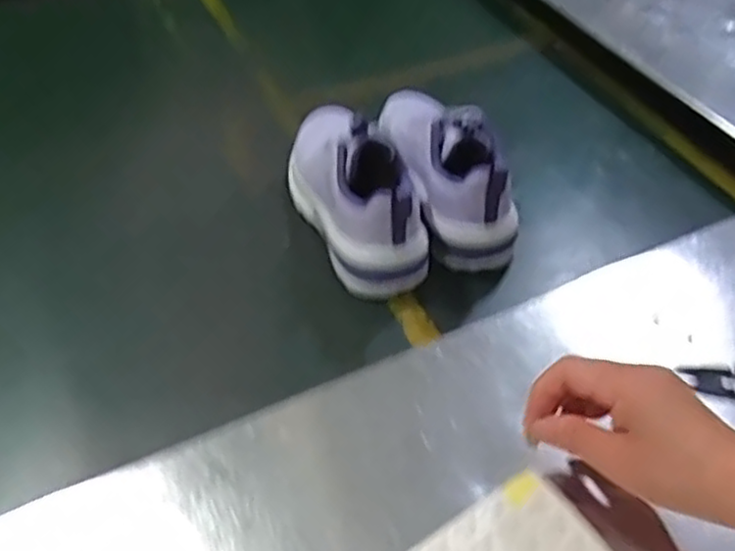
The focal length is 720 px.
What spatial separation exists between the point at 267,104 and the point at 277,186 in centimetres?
13.2

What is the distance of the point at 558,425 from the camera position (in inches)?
16.01

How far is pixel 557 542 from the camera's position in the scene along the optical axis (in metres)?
0.404

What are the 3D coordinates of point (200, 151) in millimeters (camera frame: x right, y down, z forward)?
(-152, -113, 656)

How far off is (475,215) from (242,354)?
0.244m

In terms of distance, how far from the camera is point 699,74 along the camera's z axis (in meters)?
0.737

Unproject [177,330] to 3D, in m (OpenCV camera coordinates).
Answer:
(-0.171, 0.050, 0.649)

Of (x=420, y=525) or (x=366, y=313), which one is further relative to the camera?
(x=366, y=313)

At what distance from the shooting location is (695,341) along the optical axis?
56.1 centimetres

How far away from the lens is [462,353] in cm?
50.7

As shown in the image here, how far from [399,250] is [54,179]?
313mm

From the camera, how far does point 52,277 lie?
0.632 m

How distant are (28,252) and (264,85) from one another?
300 millimetres

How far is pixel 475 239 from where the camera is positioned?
585mm

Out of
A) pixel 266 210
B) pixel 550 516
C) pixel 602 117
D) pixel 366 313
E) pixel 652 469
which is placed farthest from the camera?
pixel 602 117

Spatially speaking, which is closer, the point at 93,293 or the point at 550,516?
the point at 550,516

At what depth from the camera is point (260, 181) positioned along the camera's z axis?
0.658 metres

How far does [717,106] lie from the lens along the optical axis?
2.297 feet

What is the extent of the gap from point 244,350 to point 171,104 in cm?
25.0

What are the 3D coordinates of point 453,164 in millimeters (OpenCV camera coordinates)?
(70, -91, 591)

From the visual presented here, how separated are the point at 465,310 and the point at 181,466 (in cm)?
26.2

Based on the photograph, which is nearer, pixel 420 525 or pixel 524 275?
pixel 420 525

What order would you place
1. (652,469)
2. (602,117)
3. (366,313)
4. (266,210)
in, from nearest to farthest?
(652,469)
(366,313)
(266,210)
(602,117)
